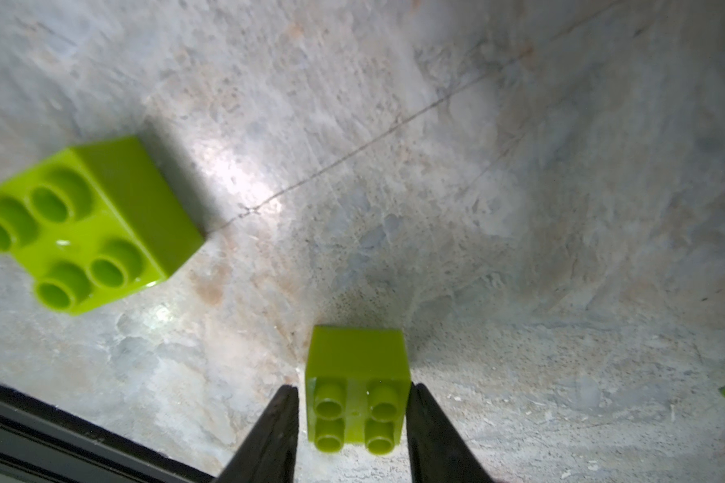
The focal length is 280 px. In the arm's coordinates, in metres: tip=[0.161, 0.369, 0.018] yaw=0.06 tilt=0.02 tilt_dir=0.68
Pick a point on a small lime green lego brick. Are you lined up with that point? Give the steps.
Small lime green lego brick: pixel (356, 356)
Where the gripper would land: (349, 399)
Offset right in the image ~ 0.002 m
Offset up in the image ~ 0.019 m
Image right, in the arm's axes = (cos(yaw), sin(yaw)) = (cos(0.06), sin(0.06)) = (0.998, 0.060)
Image up, in the arm's axes = (-sin(yaw), cos(yaw)) = (-0.060, 0.998)
Move = offset right * image right + offset up * image up = 0.002 * (0.998, 0.060) + 0.019 * (-0.060, 0.998) = (0.001, 0.019) m
Target = tip + move = (0.161, 0.369) + (0.001, 0.019) = (0.162, 0.388) m
Distance to move = sqrt(0.001**2 + 0.019**2) = 0.019 m
Lined up (within 0.02 m)? 0.019 < 0.02, so yes
